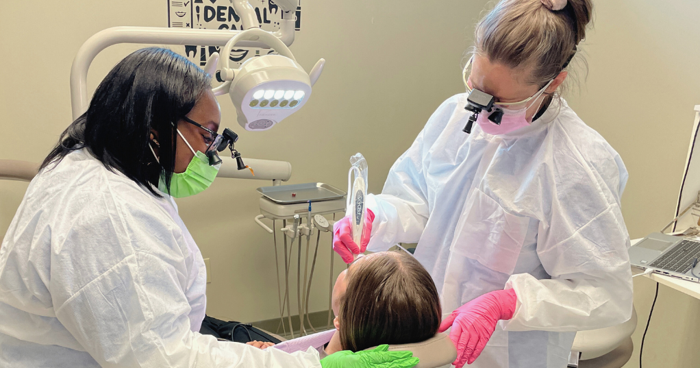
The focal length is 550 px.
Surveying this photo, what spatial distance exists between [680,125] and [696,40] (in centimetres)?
30

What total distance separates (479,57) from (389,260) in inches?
18.5

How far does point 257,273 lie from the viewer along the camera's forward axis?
8.91ft

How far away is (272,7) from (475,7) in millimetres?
1085

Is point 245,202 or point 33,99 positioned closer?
point 33,99

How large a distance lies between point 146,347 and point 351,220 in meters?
0.65

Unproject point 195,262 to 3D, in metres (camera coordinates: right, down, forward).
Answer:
(-0.28, 0.14, 1.00)

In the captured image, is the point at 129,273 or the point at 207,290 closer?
the point at 129,273

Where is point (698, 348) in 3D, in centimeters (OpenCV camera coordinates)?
(131, 62, 207)

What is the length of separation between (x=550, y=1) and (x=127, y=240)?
0.88 metres

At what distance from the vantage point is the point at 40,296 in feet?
2.67

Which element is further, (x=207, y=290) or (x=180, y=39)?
(x=207, y=290)

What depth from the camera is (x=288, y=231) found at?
222 cm

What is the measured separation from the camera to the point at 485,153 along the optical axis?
1.30 meters

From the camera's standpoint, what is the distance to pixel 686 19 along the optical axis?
6.54 ft

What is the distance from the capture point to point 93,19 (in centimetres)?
215

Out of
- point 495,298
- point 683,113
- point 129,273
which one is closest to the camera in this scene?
point 129,273

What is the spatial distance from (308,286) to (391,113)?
967 mm

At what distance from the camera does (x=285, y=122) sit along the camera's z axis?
99.9 inches

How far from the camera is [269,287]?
9.08 feet

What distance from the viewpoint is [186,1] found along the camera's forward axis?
2258 mm

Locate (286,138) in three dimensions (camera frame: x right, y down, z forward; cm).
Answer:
(-30, -21, 258)

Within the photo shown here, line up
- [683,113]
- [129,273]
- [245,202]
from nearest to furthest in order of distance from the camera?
1. [129,273]
2. [683,113]
3. [245,202]
